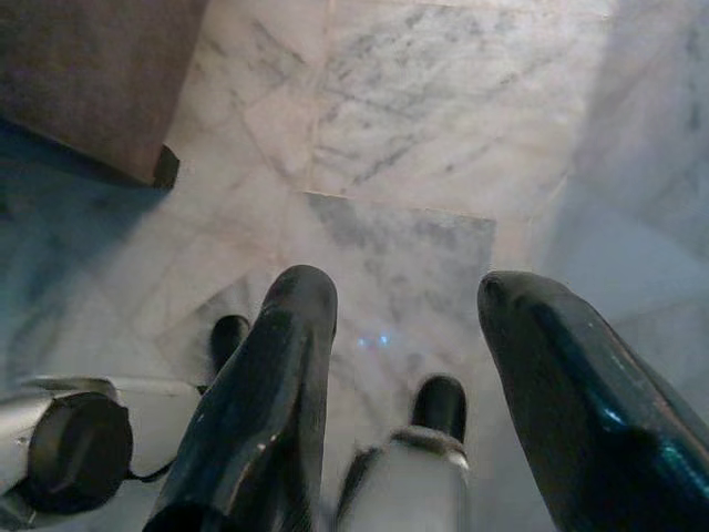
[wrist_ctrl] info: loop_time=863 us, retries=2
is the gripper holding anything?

no, nothing

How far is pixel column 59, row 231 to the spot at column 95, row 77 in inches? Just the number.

17

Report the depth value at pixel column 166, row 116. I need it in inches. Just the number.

24

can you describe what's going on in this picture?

a robot hand with black fingertips and some silver-grey parts is pointing down toward a pale marble-look floor with grey veins. the corner of a brown object with a dark foot sits at the top left, casting a shadow. there are also a couple of tiny bluish glints on the floor between the fingers.

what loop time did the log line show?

863 us

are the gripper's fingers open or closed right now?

open, spread apart

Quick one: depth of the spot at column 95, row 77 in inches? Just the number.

17

